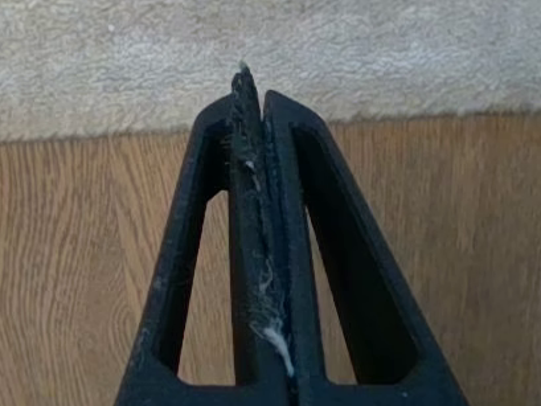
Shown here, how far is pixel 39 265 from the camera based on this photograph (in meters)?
0.536

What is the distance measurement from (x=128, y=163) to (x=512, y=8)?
0.230 meters

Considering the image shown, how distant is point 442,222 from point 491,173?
4.1cm

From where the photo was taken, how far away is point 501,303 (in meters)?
0.560

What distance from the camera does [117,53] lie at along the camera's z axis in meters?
0.466

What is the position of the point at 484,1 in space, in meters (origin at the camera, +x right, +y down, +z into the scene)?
(0.112, -0.107, 0.462)

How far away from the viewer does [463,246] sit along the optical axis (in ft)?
1.768

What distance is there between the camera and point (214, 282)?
1.779 feet

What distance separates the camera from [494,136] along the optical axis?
0.506 metres

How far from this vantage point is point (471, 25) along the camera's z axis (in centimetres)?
46.7

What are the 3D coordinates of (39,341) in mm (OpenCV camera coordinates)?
(-155, 93, 564)

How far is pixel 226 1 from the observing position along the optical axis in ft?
1.494

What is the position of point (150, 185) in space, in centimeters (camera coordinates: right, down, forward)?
(-7.3, -1.1, 51.2)

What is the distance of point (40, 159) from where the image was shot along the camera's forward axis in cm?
50.3
